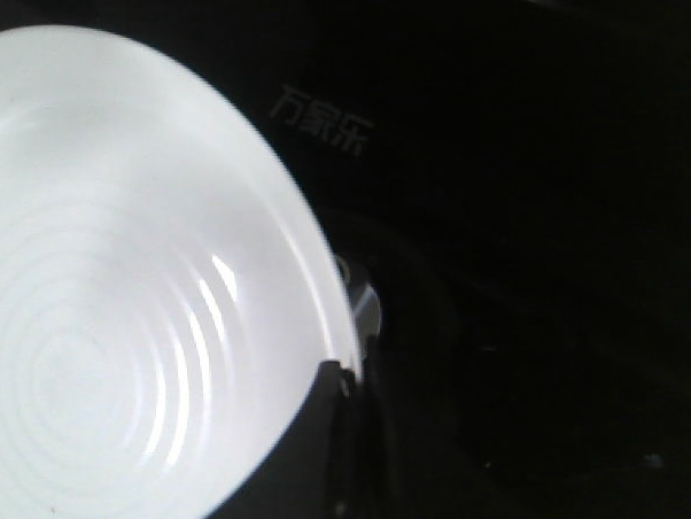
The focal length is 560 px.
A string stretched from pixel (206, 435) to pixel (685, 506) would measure 15 centimeters.
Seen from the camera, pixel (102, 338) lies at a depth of 14 centimeters.
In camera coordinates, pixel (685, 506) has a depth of 18 centimeters.
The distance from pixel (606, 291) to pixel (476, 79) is 9 centimeters.
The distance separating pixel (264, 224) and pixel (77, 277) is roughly 5 centimeters.
